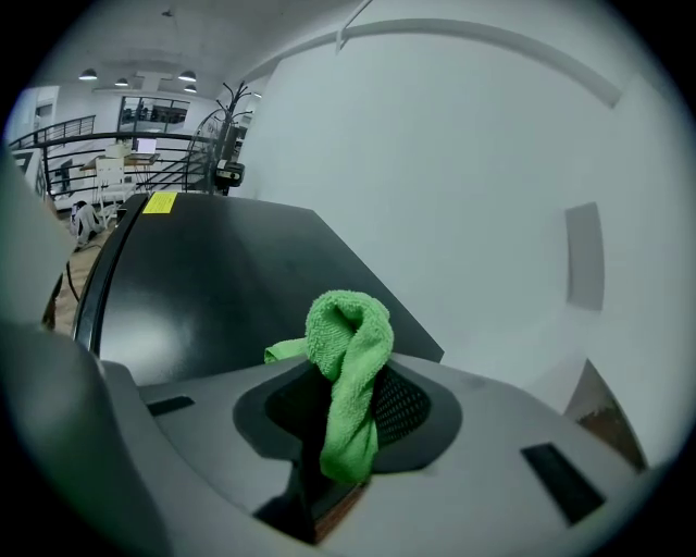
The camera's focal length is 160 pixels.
[INFO] estimated depth of the spot at [495, 272] (centimeters): 35.4
[INFO] estimated depth of the cloth at [349, 337] (centimeters): 9.3
[INFO] estimated depth of the spot at [367, 192] (centimeters): 56.2
